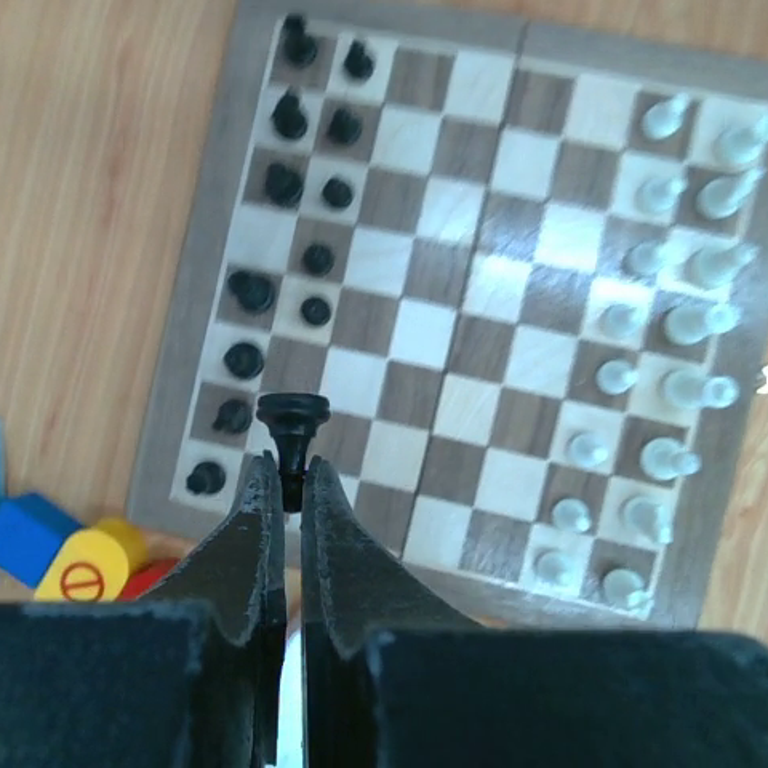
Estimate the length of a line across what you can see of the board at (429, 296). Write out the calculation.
Real size ≈ 28.5 cm
Edge pixels: (186, 242), (759, 369)
Size in pixels = sqrt((759 - 186)^2 + (369 - 242)^2) = 587 px
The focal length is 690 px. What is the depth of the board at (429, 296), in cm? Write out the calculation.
Depth = focal length * real size / size in pixels = 690 * 28.5 / 587 = 33.5 cm
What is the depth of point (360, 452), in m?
0.344
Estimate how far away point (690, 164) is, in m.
0.326
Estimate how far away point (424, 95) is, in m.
0.340
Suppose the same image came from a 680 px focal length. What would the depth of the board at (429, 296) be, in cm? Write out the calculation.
Depth = focal length * real size / size in pixels = 680 * 28.5 / 587 = 33.0 cm
